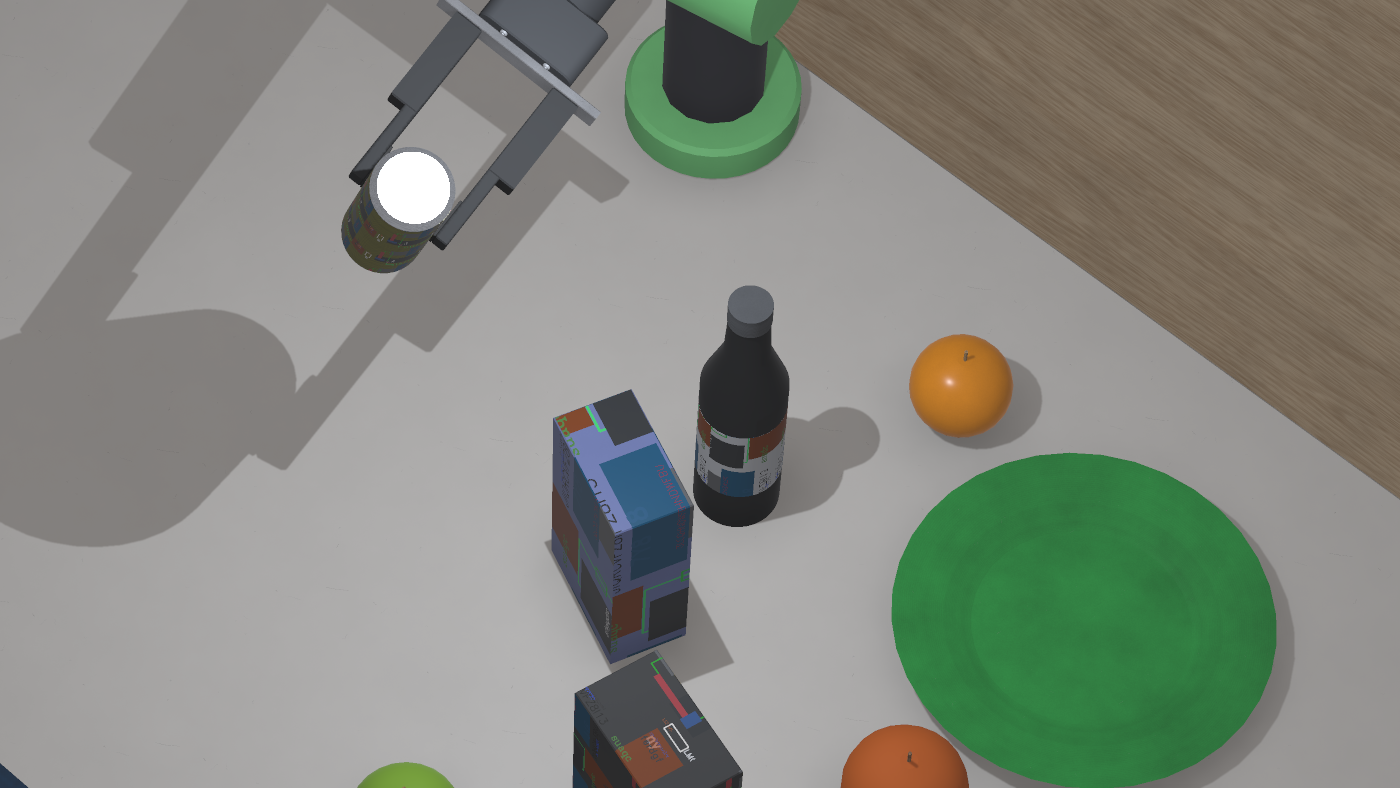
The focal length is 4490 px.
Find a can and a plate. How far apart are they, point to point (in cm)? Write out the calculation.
Can: at (398, 209), depth ≈ 272.9 cm
Plate: at (1084, 620), depth ≈ 305.7 cm
Offset across the image ≈ 51.8 cm
Depth offset = 305.7 - 272.9 = 32.8 cm
Distance = √(offset across the image² + depth offset²) = √(51.8² + 32.8²) = 61.3 cm
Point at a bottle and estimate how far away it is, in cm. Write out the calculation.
Location: (742, 417)
Opposite edges: (698, 402), (787, 409)
Size in pixels = √((787 - 698)² + (409 - 402)²) = 89 px
True size ≈ 6.0 cm
Distance from the camera = focal length × true size / size in pixels = 4490 × 6.0 / 89 = 302.7 cm
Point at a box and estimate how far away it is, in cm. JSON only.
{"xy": [621, 525], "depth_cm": 289.1}
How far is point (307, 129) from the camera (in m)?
3.26
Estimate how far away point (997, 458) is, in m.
3.13
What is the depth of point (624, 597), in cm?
296.1
